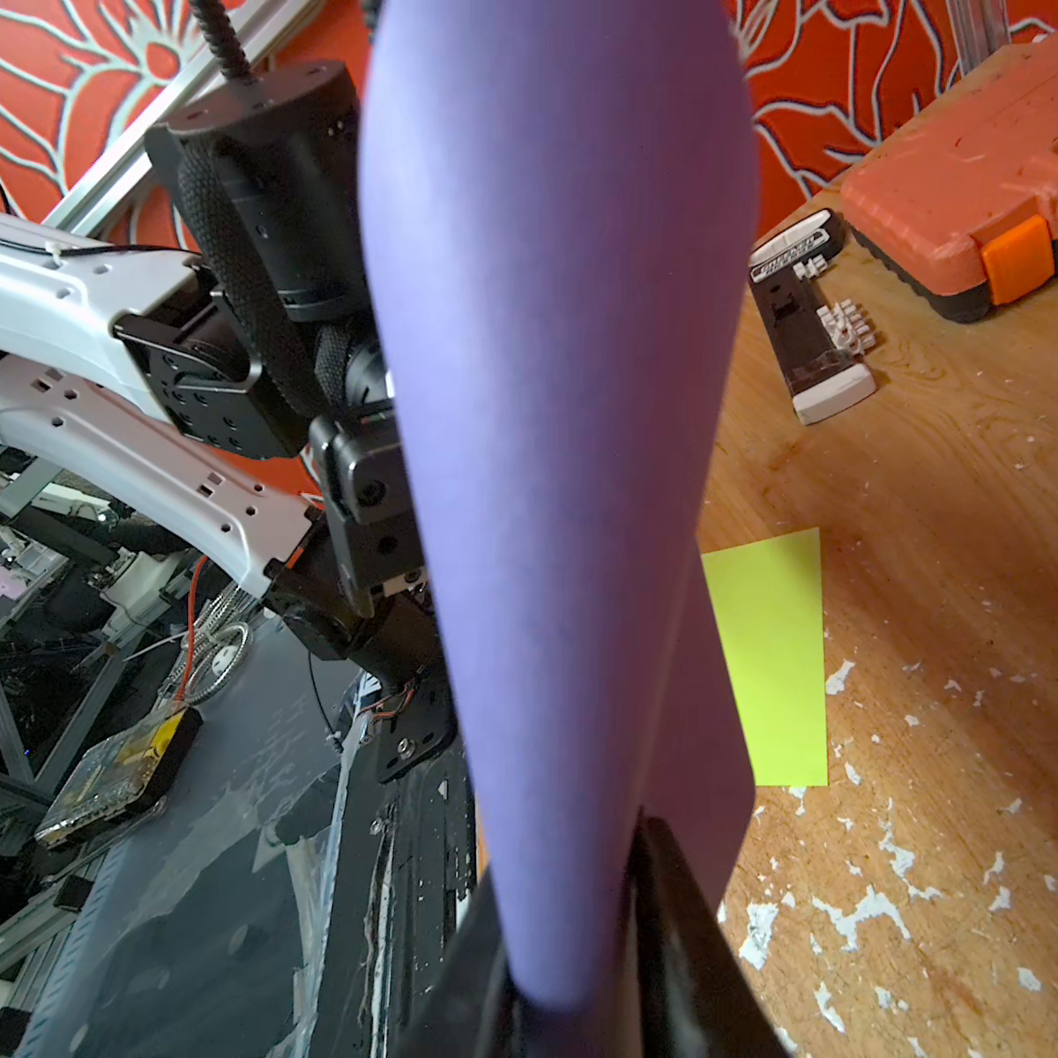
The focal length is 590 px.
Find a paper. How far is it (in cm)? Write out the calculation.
Pixel: (762, 578)
Endpoints: (760, 541), (774, 786)
Apparent size = √((774 − 760)² + (786 − 541)²) = 245 px
True size ≈ 14.1 cm
Depth = focal length × true size ÷ apparent size = 590 × 14.1 ÷ 245 = 34.0 cm
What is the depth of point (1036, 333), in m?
0.36
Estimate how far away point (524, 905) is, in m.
0.06
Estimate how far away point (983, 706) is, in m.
0.25
